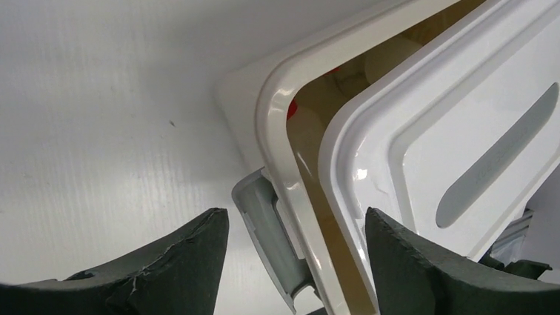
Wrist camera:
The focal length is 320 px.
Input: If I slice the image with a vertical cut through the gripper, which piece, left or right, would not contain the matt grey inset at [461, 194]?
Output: Left
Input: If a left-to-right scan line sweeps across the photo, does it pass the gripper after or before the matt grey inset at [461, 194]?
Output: Before
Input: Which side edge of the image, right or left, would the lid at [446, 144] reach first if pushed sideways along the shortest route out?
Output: Right
